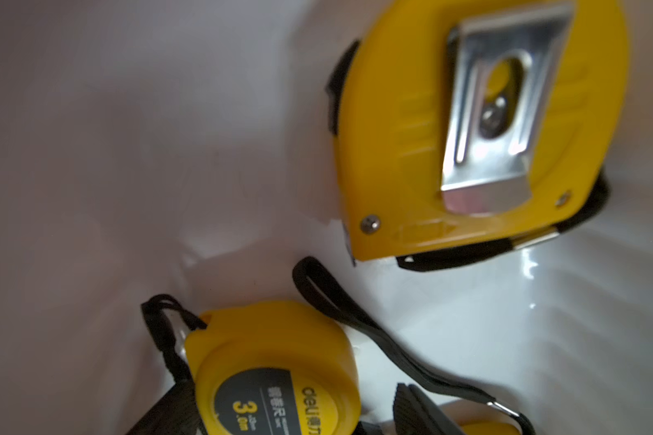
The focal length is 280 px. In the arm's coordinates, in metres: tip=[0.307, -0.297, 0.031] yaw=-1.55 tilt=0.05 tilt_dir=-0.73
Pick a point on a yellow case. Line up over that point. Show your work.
Yellow case: pixel (394, 108)
Spot straight below the gripper: (299, 398)
Gap right in the picture ≈ 0.019 m
Gap up in the picture ≈ 0.086 m
Picture right, in the arm's axes = (cos(yaw), sin(yaw)) = (cos(-1.55), sin(-1.55)) = (0.021, -1.000)
Picture up, in the arm's axes = (-sin(yaw), cos(yaw)) = (1.000, 0.021)
Move = gap right × picture right + gap up × picture up = 0.019 × (0.021, -1.000) + 0.086 × (1.000, 0.021) = (0.086, -0.017) m
Target = tip + move = (0.307, -0.297) + (0.086, -0.017) = (0.393, -0.314) m
Length of the move = √(0.086² + (-0.017)²) = 0.088 m
Lined up to begin with (within 0.02 m)? 0.088 ≥ 0.02, so no
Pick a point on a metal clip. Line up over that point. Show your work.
Metal clip: pixel (487, 160)
Spot straight below the gripper: (299, 398)
Gap right in the picture ≈ 0.039 m
Gap up in the picture ≈ 0.076 m
Picture right, in the arm's axes = (cos(yaw), sin(yaw)) = (cos(-1.55), sin(-1.55)) = (0.021, -1.000)
Picture up, in the arm's axes = (-sin(yaw), cos(yaw)) = (1.000, 0.021)
Move = gap right × picture right + gap up × picture up = 0.039 × (0.021, -1.000) + 0.076 × (1.000, 0.021) = (0.077, -0.037) m
Target = tip + move = (0.307, -0.297) + (0.077, -0.037) = (0.384, -0.334) m
Length of the move = √(0.077² + (-0.037)²) = 0.085 m
Lined up to begin with (within 0.02 m)? 0.085 ≥ 0.02, so no
